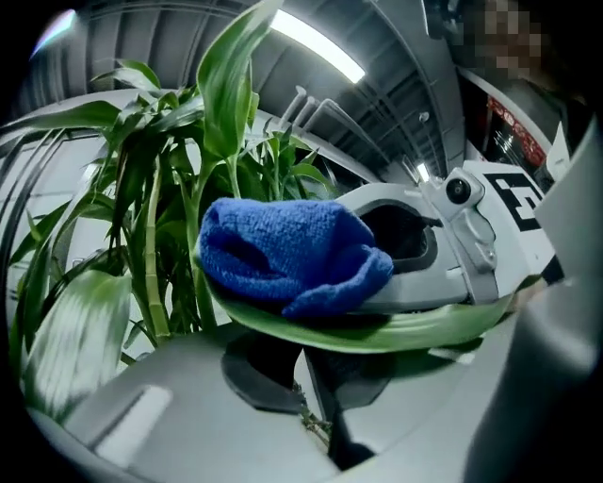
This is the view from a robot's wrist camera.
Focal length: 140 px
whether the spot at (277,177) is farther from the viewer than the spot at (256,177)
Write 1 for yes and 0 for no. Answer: 1
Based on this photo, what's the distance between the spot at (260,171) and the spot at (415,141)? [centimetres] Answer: A string stretched from the spot at (260,171) to the spot at (415,141) would measure 331.1cm.
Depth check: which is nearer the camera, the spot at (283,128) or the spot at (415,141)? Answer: Depth-wise, of the spot at (283,128) and the spot at (415,141), the nearer is the spot at (283,128).
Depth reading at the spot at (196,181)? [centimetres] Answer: The scene depth at the spot at (196,181) is 16.0cm.
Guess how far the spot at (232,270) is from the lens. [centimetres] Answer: The range from the camera to the spot at (232,270) is 6.5cm.
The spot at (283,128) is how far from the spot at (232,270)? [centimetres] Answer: A straight line from the spot at (232,270) to the spot at (283,128) would be 182.6cm long.
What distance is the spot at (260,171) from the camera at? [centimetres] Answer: The scene depth at the spot at (260,171) is 25.5cm.
